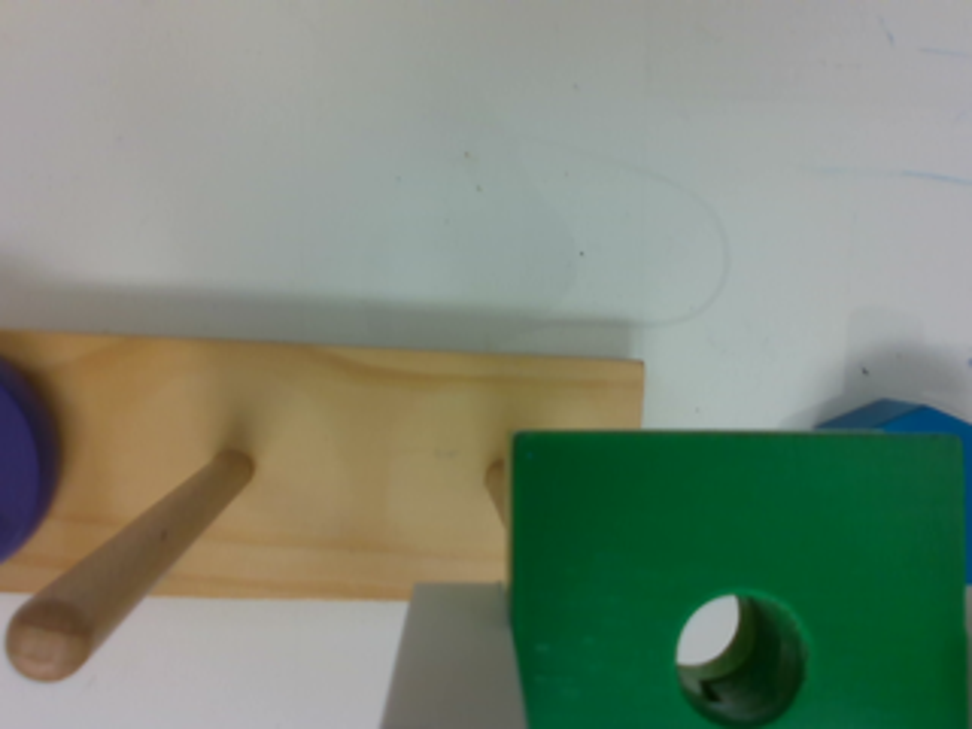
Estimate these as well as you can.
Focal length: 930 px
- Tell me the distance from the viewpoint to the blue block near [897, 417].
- 32.2 cm
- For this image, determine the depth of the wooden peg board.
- 31.6 cm
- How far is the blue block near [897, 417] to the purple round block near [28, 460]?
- 28.4 cm
